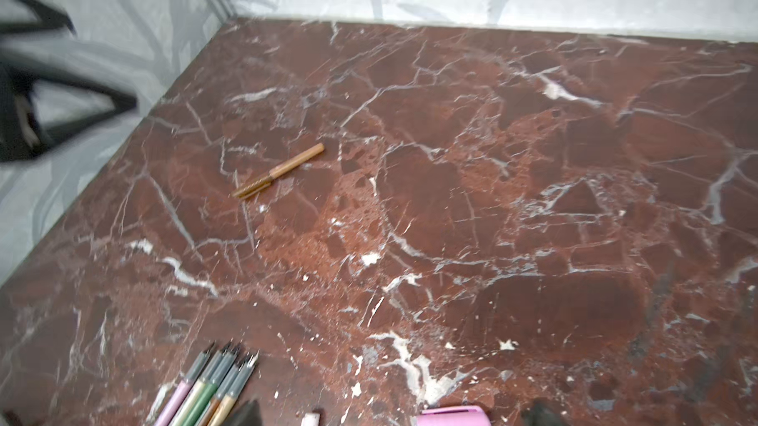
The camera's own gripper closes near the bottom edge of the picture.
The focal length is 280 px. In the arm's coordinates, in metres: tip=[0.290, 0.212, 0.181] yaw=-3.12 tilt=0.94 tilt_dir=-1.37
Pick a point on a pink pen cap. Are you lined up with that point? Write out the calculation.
Pink pen cap: at (451, 419)
Where the gripper would land, going straight down: (435, 403)
Gap right in the picture ≈ 0.014 m
Gap up in the picture ≈ -0.011 m
Picture right, in the arm's axes = (cos(yaw), sin(yaw)) = (cos(-3.12), sin(-3.12)) = (-1.000, -0.022)
Picture up, in the arm's axes = (-sin(yaw), cos(yaw)) = (0.022, -1.000)
Move = gap right · picture right + gap up · picture up = 0.014 · (-1.000, -0.022) + (-0.011) · (0.022, -1.000) = (-0.014, 0.011) m
New position = tip + move = (0.290, 0.212) + (-0.014, 0.011) = (0.276, 0.223) m
Distance to move = √((-0.014)² + 0.011²) = 0.018 m
Lined up (within 0.02 m)? 0.018 < 0.02, so yes
